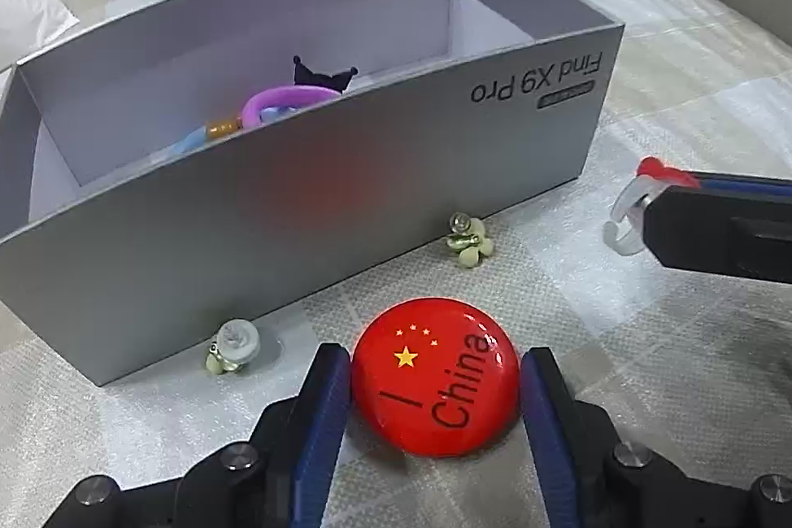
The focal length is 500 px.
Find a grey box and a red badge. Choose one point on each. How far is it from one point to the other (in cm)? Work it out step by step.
Grey box: pixel (474, 101), depth ≈ 12.2 cm
Red badge: pixel (433, 373), depth ≈ 11.6 cm
Difference in the image plane ≈ 6.7 cm
Depth difference = 12.2 - 11.6 = 0.6 cm
Distance = √(difference in the image plane² + depth difference²) = √(6.7² + 0.6²) = 6.7 cm
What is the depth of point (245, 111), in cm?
16.0
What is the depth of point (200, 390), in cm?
12.5
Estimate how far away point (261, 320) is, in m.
0.139
